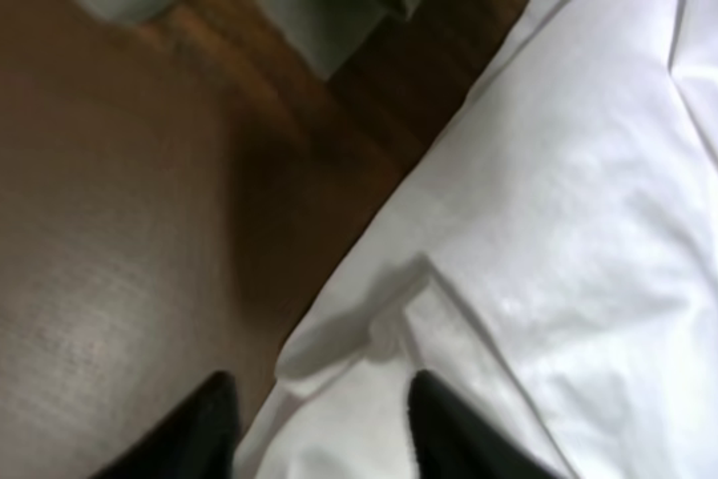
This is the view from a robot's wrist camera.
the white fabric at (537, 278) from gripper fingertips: 13.4 centimetres
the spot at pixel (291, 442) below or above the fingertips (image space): below
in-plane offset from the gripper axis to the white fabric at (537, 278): 9.4 centimetres right and 2.6 centimetres down
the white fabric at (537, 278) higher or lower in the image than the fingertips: higher
